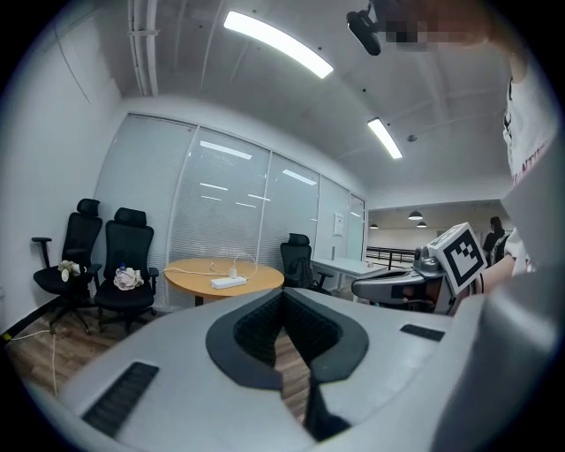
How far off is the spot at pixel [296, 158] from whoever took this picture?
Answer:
Looks like 213.3 cm.
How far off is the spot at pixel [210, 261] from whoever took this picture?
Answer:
Looks like 125.1 cm.
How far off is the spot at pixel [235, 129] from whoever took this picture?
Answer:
Looks like 160.0 cm.
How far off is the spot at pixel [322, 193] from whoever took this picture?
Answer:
Looks like 242.0 cm.
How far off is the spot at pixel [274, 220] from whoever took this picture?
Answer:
Looks like 187.5 cm.
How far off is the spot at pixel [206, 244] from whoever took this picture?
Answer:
Looks like 141.1 cm.
